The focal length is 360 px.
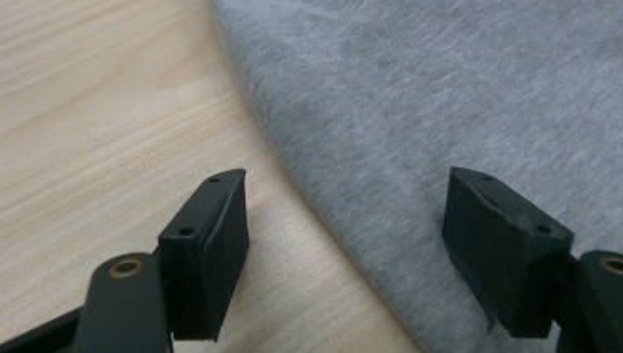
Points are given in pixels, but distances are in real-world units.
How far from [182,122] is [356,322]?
0.086m

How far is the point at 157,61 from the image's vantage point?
140mm

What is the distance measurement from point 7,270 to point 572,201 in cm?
15.5

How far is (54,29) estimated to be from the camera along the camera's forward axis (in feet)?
0.481

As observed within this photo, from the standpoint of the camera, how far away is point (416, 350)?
8.3 cm

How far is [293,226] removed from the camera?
109 millimetres

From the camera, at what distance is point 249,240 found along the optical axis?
0.352ft

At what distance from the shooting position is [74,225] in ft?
0.357

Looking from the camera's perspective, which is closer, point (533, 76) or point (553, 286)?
point (553, 286)

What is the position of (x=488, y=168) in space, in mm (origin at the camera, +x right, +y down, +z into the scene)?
(49, -2, 99)

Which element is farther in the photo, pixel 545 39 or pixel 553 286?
pixel 545 39

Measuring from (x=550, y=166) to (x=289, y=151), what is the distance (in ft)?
0.237

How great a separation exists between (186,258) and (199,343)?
39 millimetres

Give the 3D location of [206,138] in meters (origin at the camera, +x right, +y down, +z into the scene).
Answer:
(-0.036, -0.013, 0.124)

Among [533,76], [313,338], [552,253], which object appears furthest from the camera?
[533,76]

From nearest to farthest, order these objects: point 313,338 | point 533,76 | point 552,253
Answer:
point 552,253 < point 313,338 < point 533,76

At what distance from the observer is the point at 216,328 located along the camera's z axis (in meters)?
0.071

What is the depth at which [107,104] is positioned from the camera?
130 millimetres

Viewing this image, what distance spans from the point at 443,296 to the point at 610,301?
0.110ft

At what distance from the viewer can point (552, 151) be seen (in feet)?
0.331

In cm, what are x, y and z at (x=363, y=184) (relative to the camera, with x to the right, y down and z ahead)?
(1.4, 0.2, 9.4)

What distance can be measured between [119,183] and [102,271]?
5.9 centimetres

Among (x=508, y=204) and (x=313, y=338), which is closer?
(x=508, y=204)
